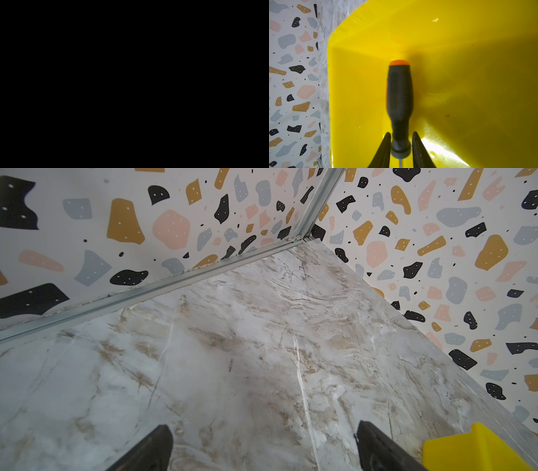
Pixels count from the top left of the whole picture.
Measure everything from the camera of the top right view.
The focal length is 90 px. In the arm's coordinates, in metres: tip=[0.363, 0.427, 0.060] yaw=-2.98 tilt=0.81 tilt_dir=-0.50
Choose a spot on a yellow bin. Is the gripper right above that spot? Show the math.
Yellow bin: pixel (356, 90)
Going straight down, the gripper lands at: (416, 125)
Gap right in the image ~ -0.052 m
Gap up in the image ~ 0.042 m
Image right, in the arm's axes = (cos(yaw), sin(yaw)) = (cos(-2.98), sin(-2.98)) = (-0.987, -0.161)
Image up, in the arm's axes = (-sin(yaw), cos(yaw)) = (0.161, -0.987)
Move = gap right * image right + gap up * image up = -0.052 * (-0.987, -0.161) + 0.042 * (0.161, -0.987) = (0.058, -0.033) m
Goal = tip + move = (0.363, 0.427) + (0.058, -0.033) = (0.421, 0.394) m
Distance to move = sqrt(0.058**2 + (-0.033)**2) = 0.067 m
Lined up (within 0.02 m)? 0.067 >= 0.02, so no
